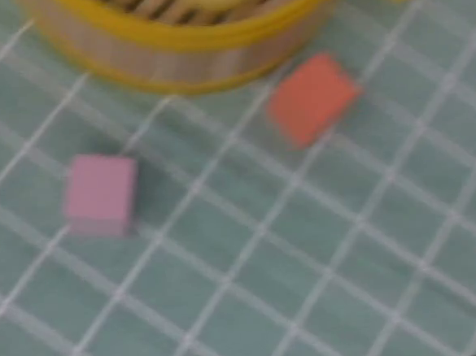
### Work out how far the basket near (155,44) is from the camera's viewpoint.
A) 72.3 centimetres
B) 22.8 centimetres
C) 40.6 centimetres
C

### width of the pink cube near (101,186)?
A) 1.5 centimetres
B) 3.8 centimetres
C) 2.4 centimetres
B

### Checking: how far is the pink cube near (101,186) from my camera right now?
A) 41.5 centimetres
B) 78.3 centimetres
A

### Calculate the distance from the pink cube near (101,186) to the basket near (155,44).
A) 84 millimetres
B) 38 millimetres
A

